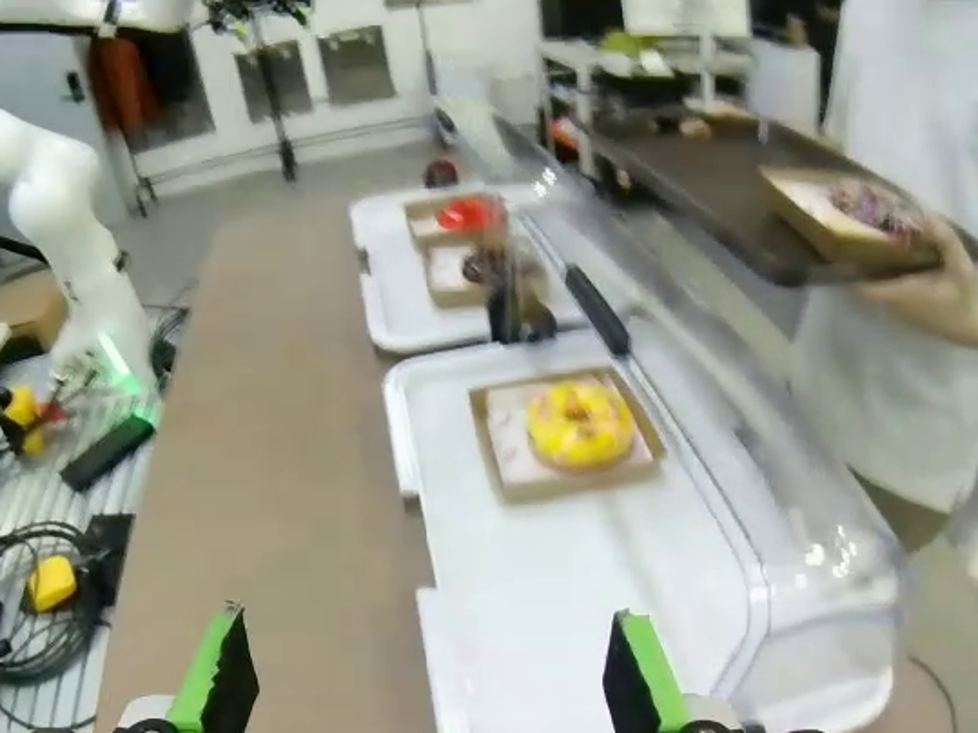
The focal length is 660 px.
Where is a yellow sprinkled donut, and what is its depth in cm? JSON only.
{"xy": [581, 423], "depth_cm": 53.4}
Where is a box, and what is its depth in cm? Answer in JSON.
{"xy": [496, 405], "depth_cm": 60.1}
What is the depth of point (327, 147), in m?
4.081
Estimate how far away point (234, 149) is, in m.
3.975
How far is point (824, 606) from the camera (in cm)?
23.6
